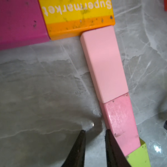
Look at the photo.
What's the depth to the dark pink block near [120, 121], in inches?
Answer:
3.5 in.
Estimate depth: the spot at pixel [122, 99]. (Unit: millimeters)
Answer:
87 mm.
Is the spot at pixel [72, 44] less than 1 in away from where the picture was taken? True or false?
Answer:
False.
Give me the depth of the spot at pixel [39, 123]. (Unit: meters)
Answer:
0.091 m.
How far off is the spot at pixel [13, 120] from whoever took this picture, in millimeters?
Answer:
87 mm.
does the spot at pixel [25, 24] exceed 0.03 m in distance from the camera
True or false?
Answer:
True.
